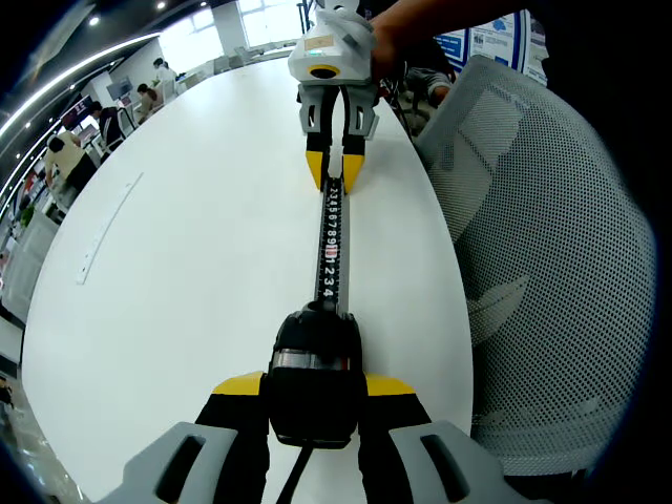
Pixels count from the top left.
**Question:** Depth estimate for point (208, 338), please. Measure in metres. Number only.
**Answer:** 0.186

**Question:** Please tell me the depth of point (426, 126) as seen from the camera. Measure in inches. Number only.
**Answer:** 11.2

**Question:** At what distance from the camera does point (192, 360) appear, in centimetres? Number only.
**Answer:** 17.6

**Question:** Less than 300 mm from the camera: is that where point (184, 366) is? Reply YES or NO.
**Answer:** YES

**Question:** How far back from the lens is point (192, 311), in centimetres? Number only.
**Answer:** 20.1

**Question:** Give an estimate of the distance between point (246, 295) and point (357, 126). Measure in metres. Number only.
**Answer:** 0.209

